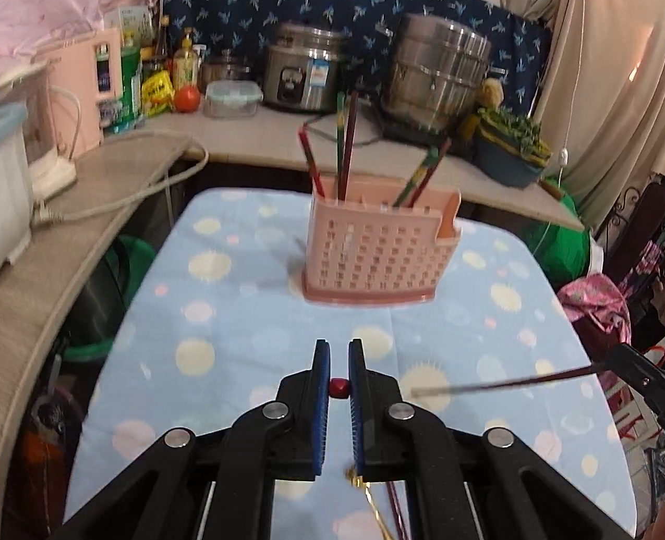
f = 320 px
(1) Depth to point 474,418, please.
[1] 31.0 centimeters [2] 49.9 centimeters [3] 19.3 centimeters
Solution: [1] 31.0 centimeters
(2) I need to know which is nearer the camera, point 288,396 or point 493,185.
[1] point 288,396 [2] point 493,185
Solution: [1] point 288,396
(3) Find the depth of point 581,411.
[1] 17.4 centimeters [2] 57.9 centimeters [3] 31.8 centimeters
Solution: [3] 31.8 centimeters
